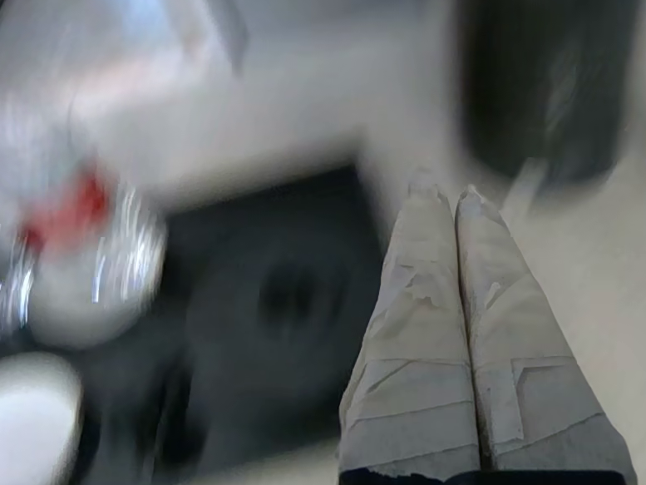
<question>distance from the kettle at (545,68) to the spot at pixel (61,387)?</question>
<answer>Roughly 0.339 metres.</answer>
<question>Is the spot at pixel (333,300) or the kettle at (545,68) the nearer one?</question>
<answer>The kettle at (545,68).</answer>
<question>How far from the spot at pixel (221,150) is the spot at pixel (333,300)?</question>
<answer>Roughly 0.220 metres.</answer>
